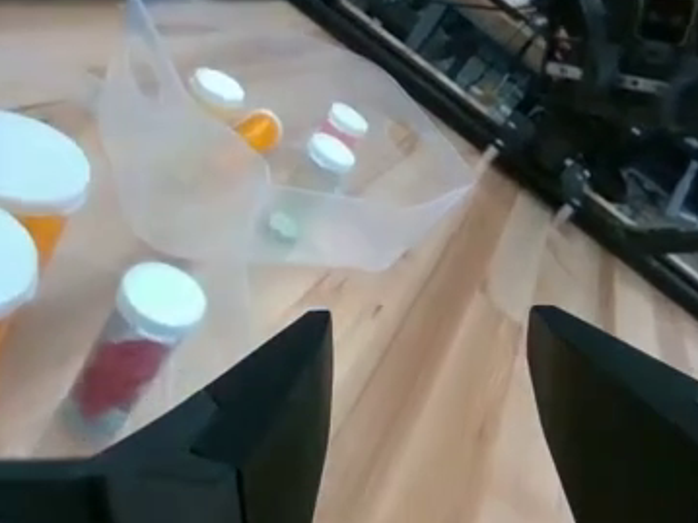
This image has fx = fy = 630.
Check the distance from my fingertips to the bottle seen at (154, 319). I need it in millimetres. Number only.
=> 106
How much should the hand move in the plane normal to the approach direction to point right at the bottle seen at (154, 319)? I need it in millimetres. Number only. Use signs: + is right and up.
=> (-74, -34)
